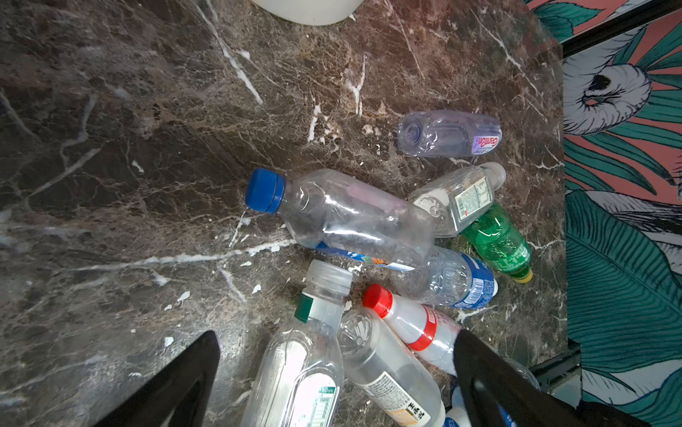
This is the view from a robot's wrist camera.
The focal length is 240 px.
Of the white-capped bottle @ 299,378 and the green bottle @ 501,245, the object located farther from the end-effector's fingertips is the green bottle.
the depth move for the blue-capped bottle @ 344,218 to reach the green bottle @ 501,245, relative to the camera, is farther
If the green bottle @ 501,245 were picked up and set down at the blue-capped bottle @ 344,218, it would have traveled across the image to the left.
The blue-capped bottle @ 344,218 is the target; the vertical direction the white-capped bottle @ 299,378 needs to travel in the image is up.
